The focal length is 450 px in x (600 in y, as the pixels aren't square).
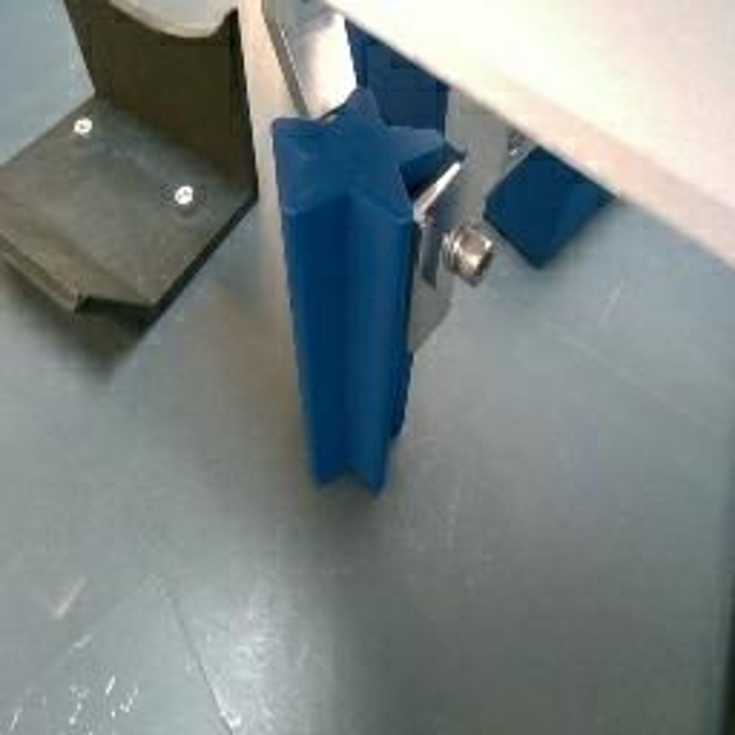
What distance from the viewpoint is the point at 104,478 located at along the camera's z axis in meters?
0.174

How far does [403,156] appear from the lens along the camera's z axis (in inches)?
4.39

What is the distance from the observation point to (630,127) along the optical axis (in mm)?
59

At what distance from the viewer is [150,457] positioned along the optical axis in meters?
0.179

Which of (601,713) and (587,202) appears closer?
(601,713)

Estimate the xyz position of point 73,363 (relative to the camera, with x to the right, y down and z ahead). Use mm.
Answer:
(-126, -1, 195)

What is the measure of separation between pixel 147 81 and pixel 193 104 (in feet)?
0.106

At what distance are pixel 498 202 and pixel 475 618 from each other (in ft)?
0.512

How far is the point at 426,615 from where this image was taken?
0.523 ft

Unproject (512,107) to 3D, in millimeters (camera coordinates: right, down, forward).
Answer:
(24, -30, 69)

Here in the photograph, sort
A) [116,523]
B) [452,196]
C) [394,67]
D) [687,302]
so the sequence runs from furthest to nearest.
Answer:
1. [394,67]
2. [687,302]
3. [116,523]
4. [452,196]

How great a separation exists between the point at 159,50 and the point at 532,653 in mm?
253

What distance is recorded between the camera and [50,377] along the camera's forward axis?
19.2cm

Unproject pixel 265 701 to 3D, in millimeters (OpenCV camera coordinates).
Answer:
(-31, 82, 146)

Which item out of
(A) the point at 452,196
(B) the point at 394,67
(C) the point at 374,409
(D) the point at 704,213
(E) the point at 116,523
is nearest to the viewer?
(D) the point at 704,213

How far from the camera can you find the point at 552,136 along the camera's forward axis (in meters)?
0.067

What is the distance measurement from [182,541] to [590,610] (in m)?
0.151

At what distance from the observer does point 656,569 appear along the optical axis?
17.0 centimetres

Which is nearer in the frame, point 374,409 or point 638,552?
point 374,409

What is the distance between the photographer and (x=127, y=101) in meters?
0.250

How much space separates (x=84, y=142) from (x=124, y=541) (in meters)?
0.176

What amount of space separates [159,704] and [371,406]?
10.0 cm

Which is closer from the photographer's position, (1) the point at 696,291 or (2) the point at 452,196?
(2) the point at 452,196
